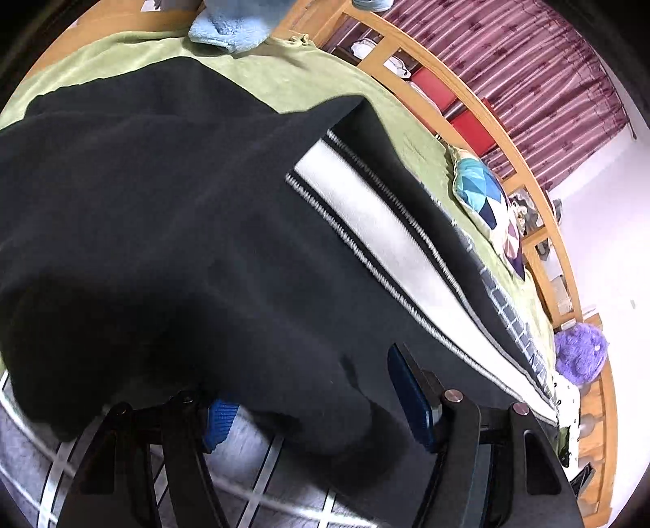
Along the viewing direction, how far away is the grey checked blanket seen at (237, 459) in millimeters? Digits only.
85
Along the viewing direction, how far away is the green bedspread seen at (284, 81) in millimeters? Digits only.
293
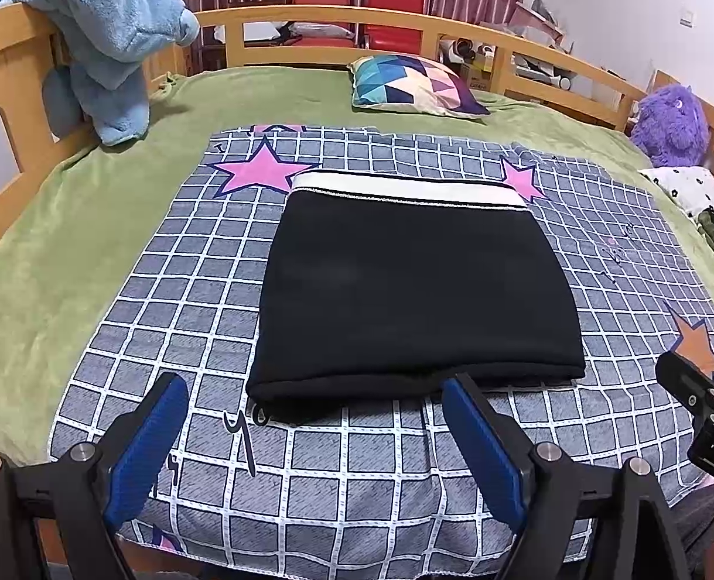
Along the viewing direction, how far away is the grey checked sheet seen at (181, 295) in millimeters? Digits only.
350
Along the viewing direction, how far away is the green blanket seen at (28, 254) in millimeters? Digits only.
355
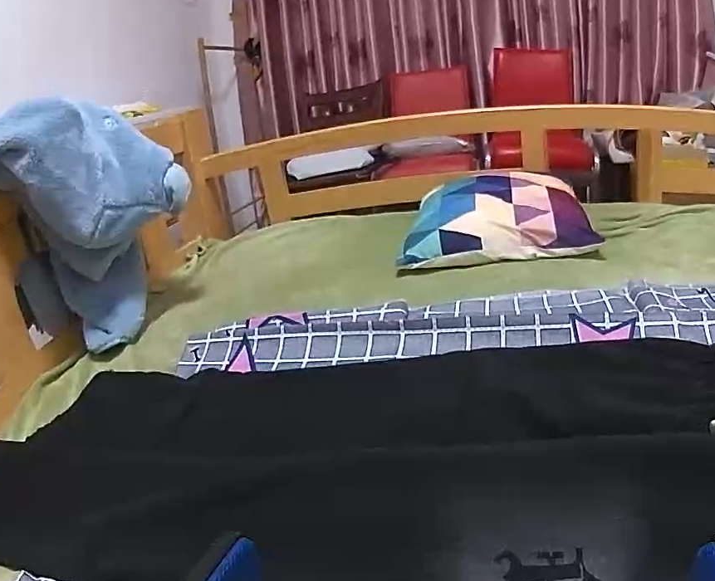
Along the viewing direction, how far away is the dark emblem seen at (547, 572) in millimeters? Digits only.
289
Along the viewing direction, how far away is the geometric cushion seen at (500, 229) in millimeters? Digits only.
888
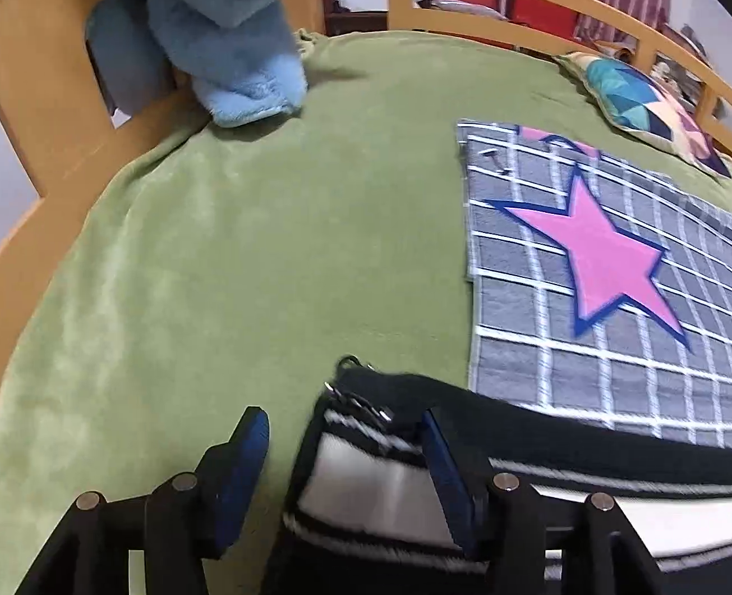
Along the viewing direction, how far away is the black pants seen at (603, 454) in millimeters? Digits only.
111
Along the viewing direction, how far away is the green bedspread seen at (238, 252) in millimeters? Digits only.
218
